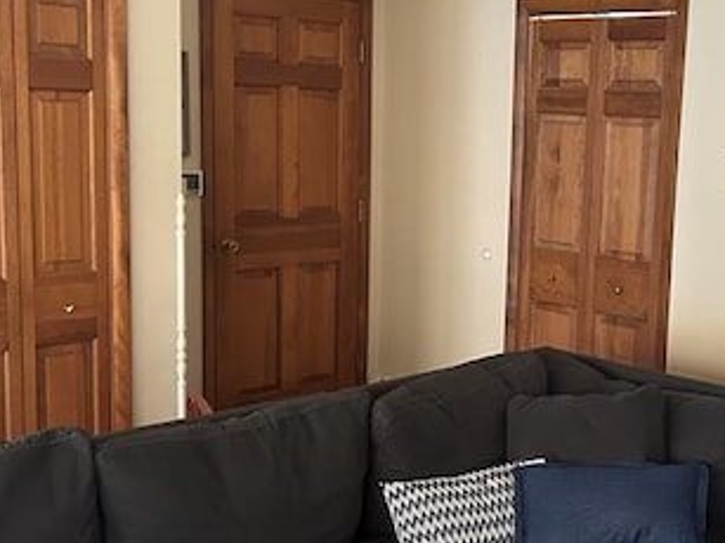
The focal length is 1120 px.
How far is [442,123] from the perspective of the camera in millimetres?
5223

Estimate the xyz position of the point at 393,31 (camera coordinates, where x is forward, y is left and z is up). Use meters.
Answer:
(5.41, -0.15, 1.15)

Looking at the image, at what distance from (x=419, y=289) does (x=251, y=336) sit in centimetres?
85

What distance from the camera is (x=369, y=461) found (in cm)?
294

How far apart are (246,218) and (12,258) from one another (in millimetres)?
1391

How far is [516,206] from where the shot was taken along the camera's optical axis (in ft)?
16.2

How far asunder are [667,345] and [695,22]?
1.27 metres

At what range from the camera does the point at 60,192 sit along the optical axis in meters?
3.89

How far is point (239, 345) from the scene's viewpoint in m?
5.09

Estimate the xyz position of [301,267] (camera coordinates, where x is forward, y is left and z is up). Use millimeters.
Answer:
(5276, 278, 15)

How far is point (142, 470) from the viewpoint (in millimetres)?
2557

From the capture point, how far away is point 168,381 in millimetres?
4157

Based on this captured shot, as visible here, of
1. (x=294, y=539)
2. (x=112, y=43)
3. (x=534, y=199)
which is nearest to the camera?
(x=294, y=539)

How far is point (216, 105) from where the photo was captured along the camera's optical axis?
192 inches

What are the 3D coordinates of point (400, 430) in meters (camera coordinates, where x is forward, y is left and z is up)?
(2.95, -0.10, -0.42)

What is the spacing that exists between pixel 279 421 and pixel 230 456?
19cm

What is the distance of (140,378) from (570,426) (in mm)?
1704

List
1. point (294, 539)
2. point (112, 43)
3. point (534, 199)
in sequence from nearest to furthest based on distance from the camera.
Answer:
point (294, 539) < point (112, 43) < point (534, 199)

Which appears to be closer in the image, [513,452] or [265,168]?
[513,452]

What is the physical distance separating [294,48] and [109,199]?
1486 mm

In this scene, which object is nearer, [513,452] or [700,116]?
[513,452]

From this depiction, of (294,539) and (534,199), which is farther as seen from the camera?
(534,199)

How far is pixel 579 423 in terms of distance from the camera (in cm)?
307
